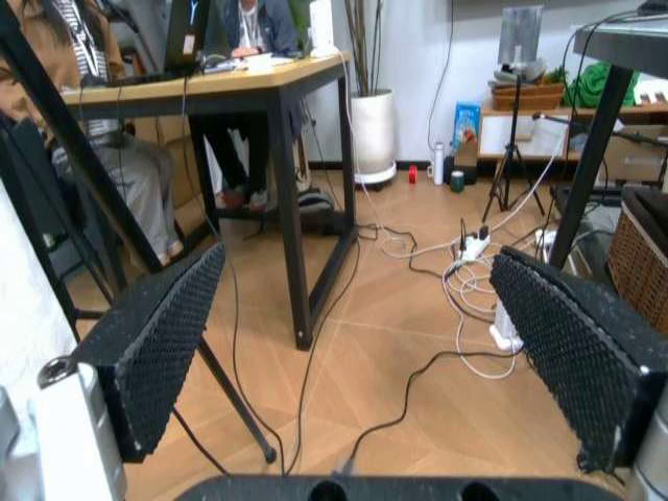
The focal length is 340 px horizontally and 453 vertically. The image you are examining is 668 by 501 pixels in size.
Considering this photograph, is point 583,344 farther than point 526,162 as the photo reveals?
No

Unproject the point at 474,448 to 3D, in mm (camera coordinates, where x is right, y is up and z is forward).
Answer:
(385, -401, 913)

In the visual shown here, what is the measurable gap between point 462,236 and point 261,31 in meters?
1.366

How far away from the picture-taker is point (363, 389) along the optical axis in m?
1.100

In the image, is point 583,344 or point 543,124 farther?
point 543,124

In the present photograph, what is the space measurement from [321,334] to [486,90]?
1.880m

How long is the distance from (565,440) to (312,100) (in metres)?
2.404

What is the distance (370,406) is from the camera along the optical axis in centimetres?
104.6

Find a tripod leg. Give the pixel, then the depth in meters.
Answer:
[237,399], 0.784 meters

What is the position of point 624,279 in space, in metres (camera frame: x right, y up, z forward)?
(0.936, -0.066, 1.077)

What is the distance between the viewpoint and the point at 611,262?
1191 mm

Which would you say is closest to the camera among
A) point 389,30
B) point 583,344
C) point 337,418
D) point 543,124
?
point 583,344

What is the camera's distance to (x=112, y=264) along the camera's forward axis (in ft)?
4.709

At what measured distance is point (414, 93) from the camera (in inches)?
98.86

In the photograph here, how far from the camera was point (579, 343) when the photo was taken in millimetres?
73

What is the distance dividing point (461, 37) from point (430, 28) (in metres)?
0.217

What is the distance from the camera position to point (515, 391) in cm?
103.6

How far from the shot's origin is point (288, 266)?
115.0 cm
